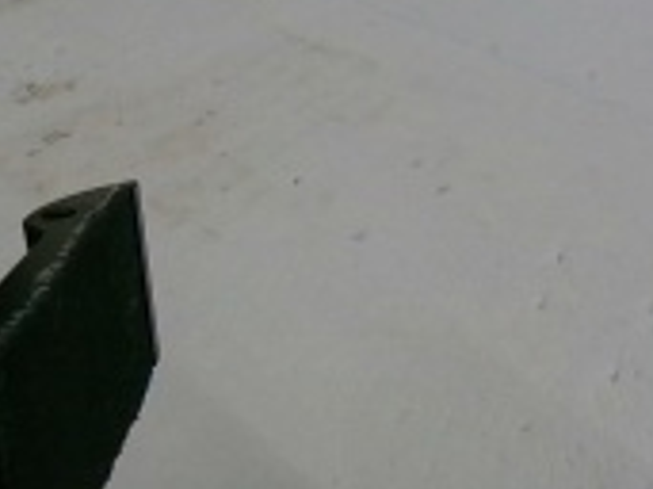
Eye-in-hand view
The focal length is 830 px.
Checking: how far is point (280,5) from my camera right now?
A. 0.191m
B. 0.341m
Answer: B. 0.341m
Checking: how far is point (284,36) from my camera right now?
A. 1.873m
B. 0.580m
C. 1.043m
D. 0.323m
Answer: D. 0.323m
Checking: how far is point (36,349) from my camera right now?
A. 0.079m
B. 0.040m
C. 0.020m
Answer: A. 0.079m
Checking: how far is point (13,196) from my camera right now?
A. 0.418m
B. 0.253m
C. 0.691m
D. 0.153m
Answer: B. 0.253m
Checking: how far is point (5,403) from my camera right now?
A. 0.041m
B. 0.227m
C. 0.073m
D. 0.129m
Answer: C. 0.073m
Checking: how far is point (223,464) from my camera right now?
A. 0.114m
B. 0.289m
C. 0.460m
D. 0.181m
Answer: D. 0.181m
